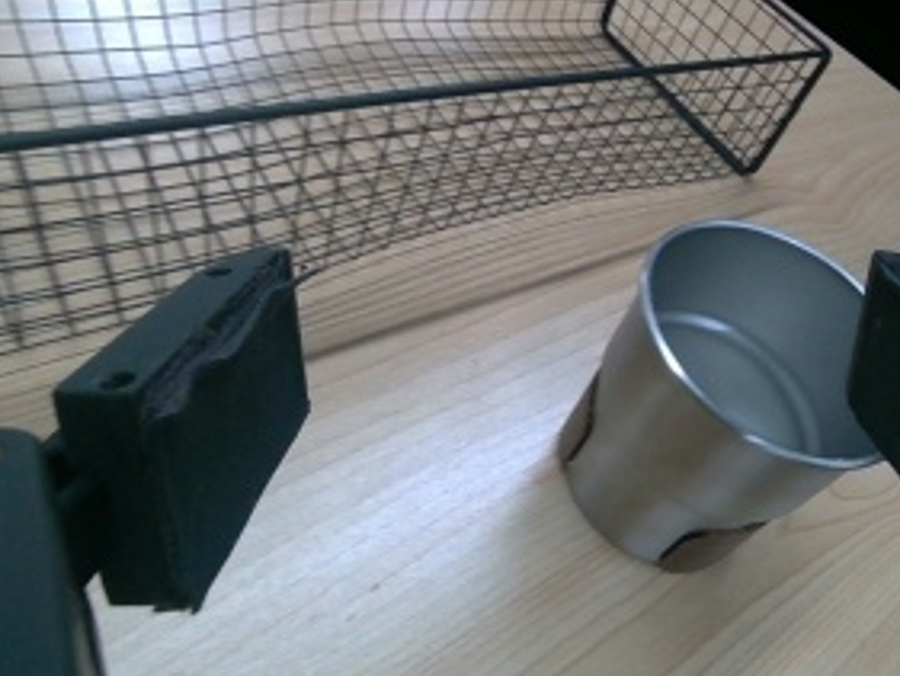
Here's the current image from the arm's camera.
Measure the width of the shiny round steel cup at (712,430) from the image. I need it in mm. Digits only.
66
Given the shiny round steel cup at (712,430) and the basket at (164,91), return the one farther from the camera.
basket
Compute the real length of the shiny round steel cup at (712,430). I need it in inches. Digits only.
4
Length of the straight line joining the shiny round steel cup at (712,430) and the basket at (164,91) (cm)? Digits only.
27
